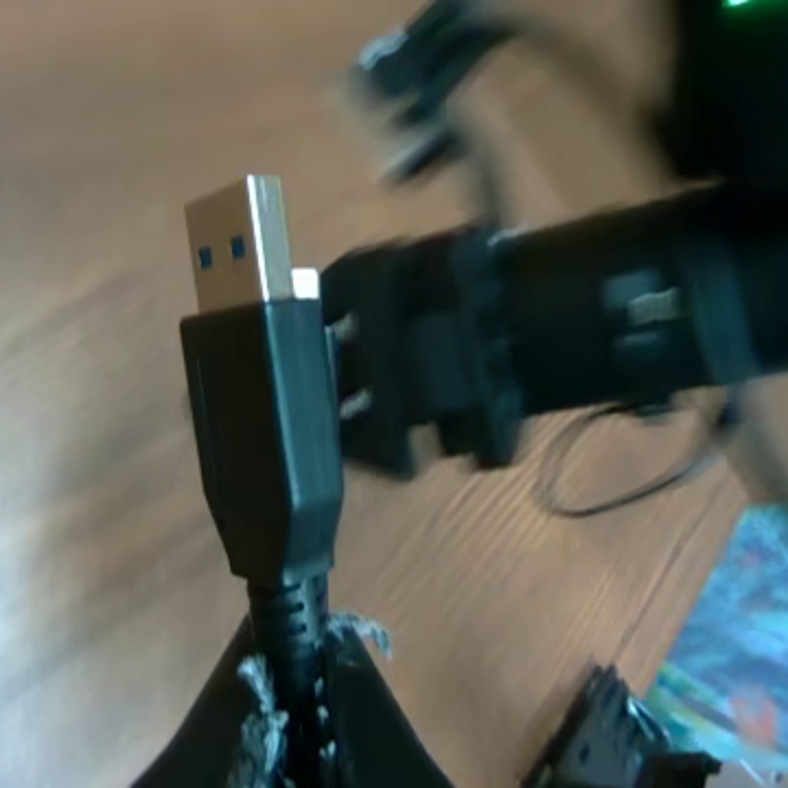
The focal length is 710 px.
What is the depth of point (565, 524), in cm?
68.0
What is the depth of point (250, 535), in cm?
8.7
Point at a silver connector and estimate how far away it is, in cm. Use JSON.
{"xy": [235, 217], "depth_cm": 8.4}
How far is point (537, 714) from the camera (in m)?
0.579
